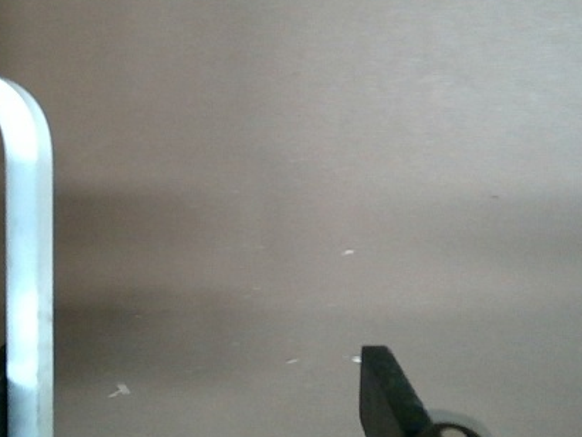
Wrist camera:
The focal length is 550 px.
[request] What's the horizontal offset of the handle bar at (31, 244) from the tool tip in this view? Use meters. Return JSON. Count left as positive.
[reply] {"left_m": 0.036}
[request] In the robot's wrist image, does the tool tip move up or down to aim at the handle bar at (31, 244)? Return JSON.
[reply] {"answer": "up"}
